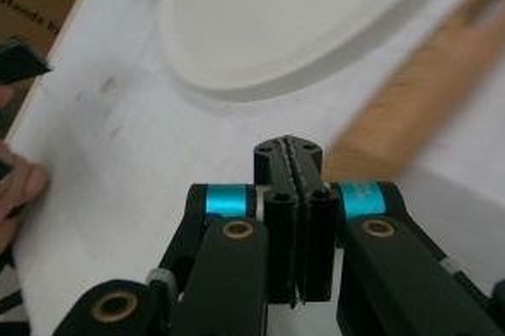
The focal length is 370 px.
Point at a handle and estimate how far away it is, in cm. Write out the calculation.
Pixel: (384, 137)
Opposite edges: (417, 50), (467, 94)
Apparent size = √((467 - 417)² + (94 - 50)²) = 67 px
Real size ≈ 2.1 cm
Depth = focal length · real size / apparent size = 370 · 2.1 / 67 = 11.6 cm
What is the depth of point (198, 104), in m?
0.210
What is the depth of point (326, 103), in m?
0.151
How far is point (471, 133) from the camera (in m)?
0.112
